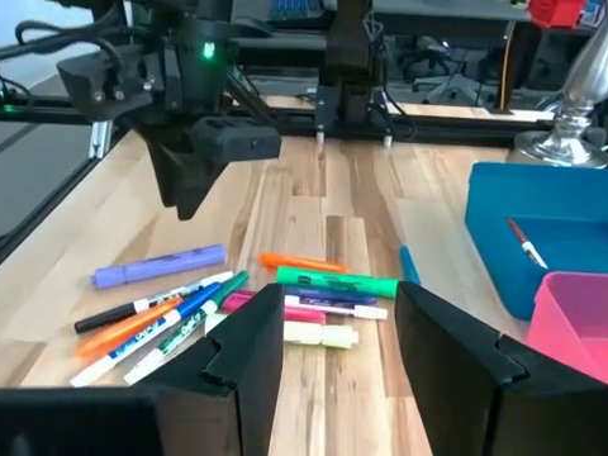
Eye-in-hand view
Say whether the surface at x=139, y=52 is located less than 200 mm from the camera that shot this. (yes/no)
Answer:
no
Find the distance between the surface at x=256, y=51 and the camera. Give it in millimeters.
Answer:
939 mm
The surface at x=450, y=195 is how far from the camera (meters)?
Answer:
0.533 m
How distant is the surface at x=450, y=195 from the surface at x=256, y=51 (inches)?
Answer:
24.5 in
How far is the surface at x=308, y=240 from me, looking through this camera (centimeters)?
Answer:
44.7 cm
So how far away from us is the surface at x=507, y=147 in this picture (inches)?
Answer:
26.2 in
